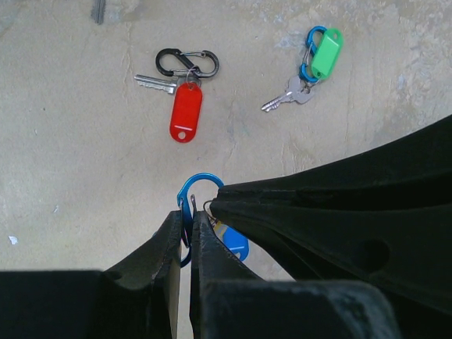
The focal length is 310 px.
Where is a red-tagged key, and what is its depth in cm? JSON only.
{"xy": [183, 117], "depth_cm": 24.6}
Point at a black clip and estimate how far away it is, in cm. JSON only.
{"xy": [192, 69], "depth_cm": 24.3}
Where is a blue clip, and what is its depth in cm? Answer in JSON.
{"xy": [319, 29], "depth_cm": 27.3}
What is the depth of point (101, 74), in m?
0.232
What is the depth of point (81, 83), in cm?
22.9
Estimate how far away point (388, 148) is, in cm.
8.2
